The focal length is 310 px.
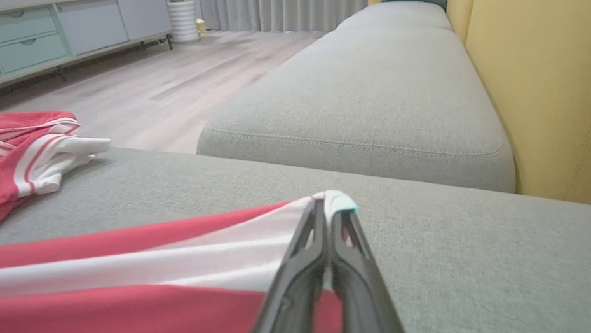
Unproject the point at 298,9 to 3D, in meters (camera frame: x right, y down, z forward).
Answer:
(0.037, -1.755, 3.593)

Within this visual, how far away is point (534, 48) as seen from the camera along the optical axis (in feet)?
1.60

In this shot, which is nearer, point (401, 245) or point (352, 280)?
point (352, 280)

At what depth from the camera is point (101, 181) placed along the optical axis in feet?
1.20

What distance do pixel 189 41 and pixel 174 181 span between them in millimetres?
3495

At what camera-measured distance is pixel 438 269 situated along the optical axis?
20.8 centimetres

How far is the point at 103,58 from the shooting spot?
288.2cm

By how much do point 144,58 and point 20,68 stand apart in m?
1.00

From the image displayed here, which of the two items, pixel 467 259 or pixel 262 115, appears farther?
pixel 262 115

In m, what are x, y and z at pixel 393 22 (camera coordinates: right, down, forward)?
(0.432, -0.637, 1.379)

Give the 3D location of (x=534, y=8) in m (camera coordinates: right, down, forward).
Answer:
(0.421, -0.280, 0.517)

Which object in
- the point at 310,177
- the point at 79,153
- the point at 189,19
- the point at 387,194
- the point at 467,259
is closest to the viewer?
the point at 467,259

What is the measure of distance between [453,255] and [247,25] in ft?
13.56

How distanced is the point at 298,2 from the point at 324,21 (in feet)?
1.12

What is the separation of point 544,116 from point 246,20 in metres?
3.94

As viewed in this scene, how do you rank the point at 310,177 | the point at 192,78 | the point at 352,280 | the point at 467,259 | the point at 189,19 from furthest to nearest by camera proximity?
1. the point at 189,19
2. the point at 192,78
3. the point at 310,177
4. the point at 467,259
5. the point at 352,280

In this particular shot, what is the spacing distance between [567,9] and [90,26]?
9.002 feet

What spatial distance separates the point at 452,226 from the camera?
24.9cm

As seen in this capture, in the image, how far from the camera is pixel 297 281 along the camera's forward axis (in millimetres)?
72

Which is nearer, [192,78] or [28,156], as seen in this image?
[28,156]

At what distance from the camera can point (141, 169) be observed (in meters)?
0.39

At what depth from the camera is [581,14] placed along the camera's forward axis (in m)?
0.36

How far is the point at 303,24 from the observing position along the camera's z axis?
3667 mm
